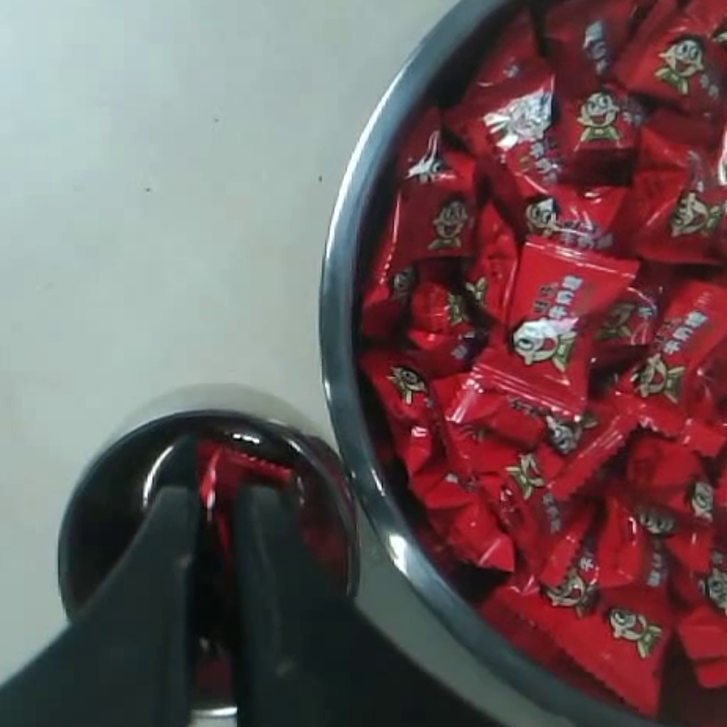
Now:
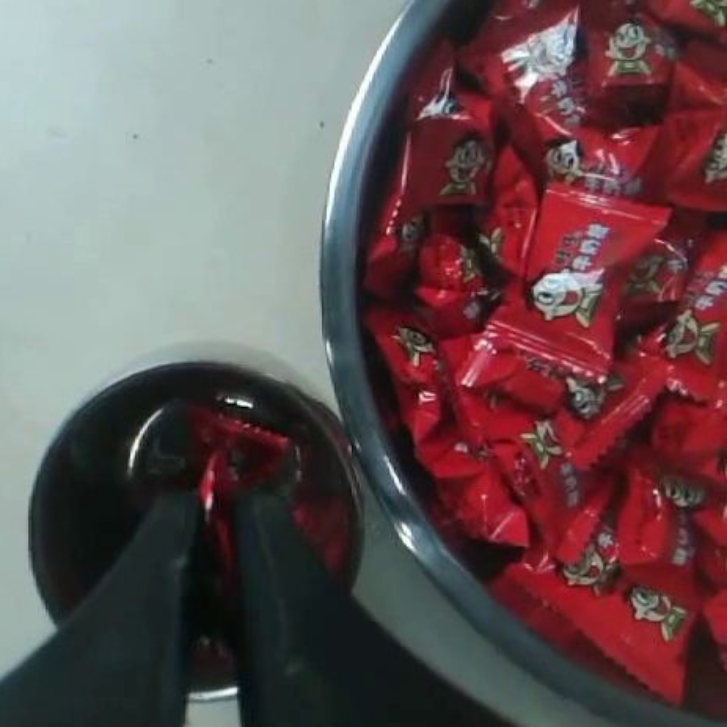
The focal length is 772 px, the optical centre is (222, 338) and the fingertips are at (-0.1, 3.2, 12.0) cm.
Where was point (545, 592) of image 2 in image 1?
[531, 613]
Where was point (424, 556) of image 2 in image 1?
[417, 580]
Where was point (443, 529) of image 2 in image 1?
[435, 555]
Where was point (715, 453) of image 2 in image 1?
[683, 486]
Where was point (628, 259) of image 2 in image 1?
[600, 309]
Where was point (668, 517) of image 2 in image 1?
[642, 543]
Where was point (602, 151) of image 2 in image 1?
[576, 208]
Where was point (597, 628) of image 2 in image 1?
[579, 647]
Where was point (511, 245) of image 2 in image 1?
[494, 294]
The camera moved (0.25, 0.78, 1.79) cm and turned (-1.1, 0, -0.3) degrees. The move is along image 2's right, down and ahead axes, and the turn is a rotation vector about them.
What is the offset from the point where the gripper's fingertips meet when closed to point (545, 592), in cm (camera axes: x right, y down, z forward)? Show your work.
Same point in image 1: (531, 613)
Lens distortion: small
Corrected for the turn = (531, 613) rotated by (1.1, 0, 0.3) degrees = (528, 598)
Shift in x = 528 - 545 = -17 px
Pixels from centre = 528 - 222 = 306 px
Depth = (focal length * move right - pixels from centre * move ahead) / shift = (772 * 0.25 - 306 * 1.79) / (-17) = (193 - 547.74) / (-17) = -354.74 / (-17) = 20.9 cm
Right of the camera: about 8.6 cm
Down from the camera: about 6.8 cm
From the fingertips = (right, down, depth) - fingertips = (8.6, 6.8, 20.9) - (-0.1, 3.2, 12.0) = (8.7, 3.6, 8.9) cm
Between the fingers? no
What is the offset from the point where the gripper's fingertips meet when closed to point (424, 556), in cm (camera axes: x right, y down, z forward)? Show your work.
Same point in image 1: (417, 580)
Lens distortion: small
Corrected for the turn = (417, 580) rotated by (1.1, 0, 0.3) degrees = (415, 565)
Shift in x = 415 - 424 = -9 px, too small to triangulate
Depth: about 18.9 cm
Right of the camera = (x - centre x) * depth / focal length = (424 - 222) * 18.9 / 772 = 4.9 cm
Down from the camera = (y - centre y) * depth / focal length = (556 - 338) * 18.9 / 772 = 5.3 cm
From the fingertips = (right, down, depth) - fingertips = (4.9, 5.3, 18.9) - (-0.1, 3.2, 12.0) = (5.0, 2.1, 6.9) cm
Between the fingers? no
